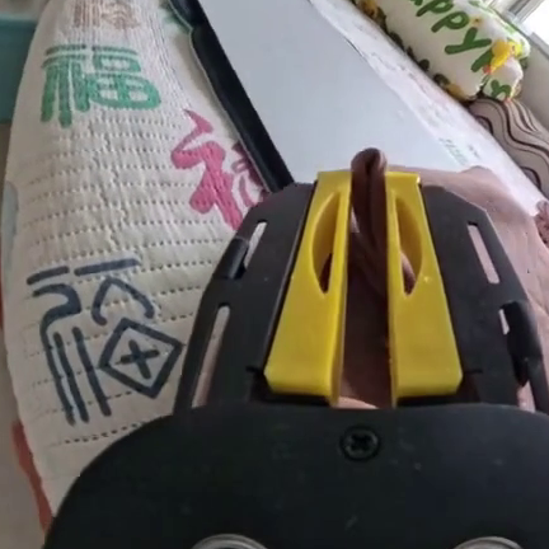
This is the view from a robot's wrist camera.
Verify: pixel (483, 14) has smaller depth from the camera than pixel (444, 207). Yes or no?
no
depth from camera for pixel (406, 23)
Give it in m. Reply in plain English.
Around 1.278 metres.
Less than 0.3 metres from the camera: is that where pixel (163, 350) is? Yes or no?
yes
